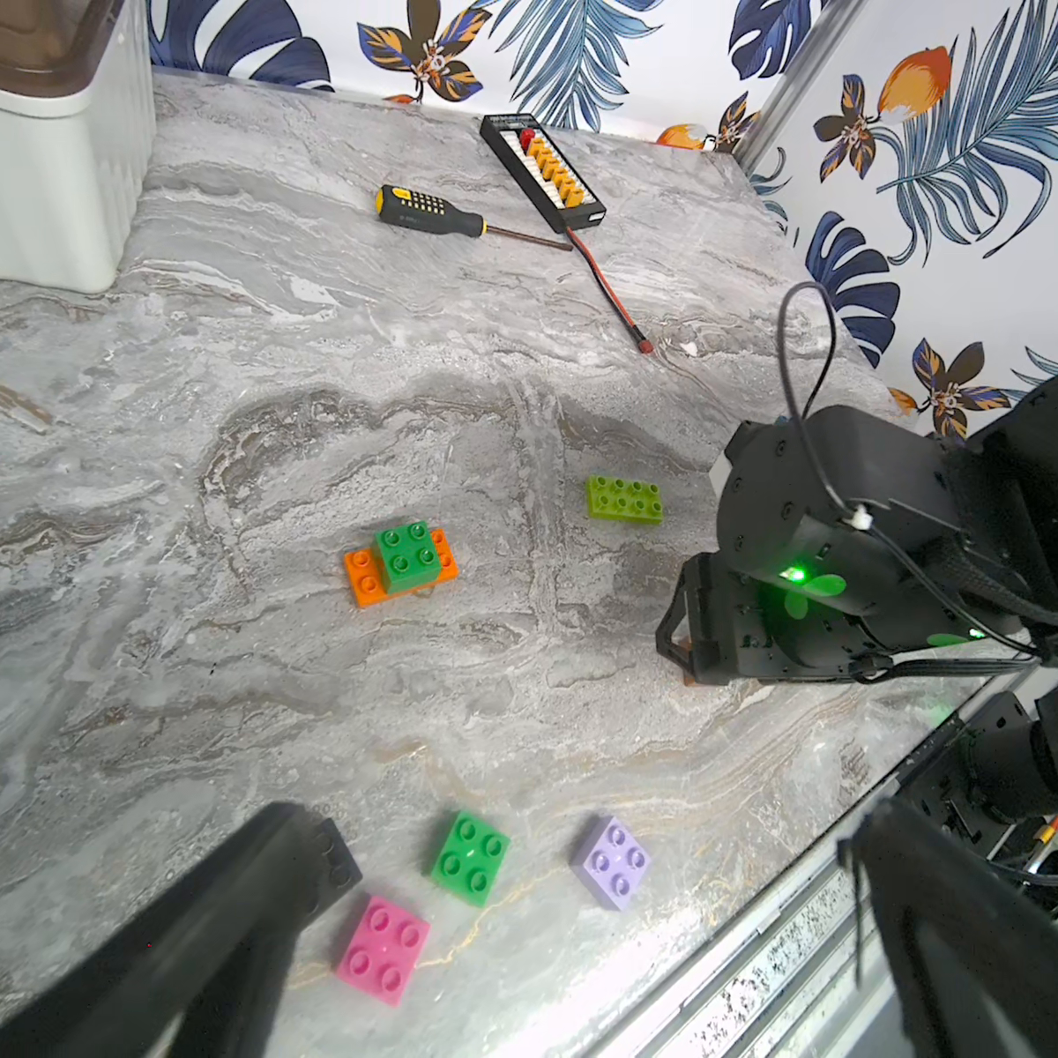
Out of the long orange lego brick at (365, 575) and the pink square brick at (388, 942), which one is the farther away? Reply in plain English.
Ranking the long orange lego brick at (365, 575) and the pink square brick at (388, 942) by depth, the farther comes out as the long orange lego brick.
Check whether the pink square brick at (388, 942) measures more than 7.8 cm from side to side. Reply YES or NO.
NO
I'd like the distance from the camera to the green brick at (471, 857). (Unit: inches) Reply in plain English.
The distance from the camera to the green brick at (471, 857) is 12.1 in.
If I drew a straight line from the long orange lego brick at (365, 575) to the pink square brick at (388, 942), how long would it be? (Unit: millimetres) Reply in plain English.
A string stretched from the long orange lego brick at (365, 575) to the pink square brick at (388, 942) would measure 178 mm.
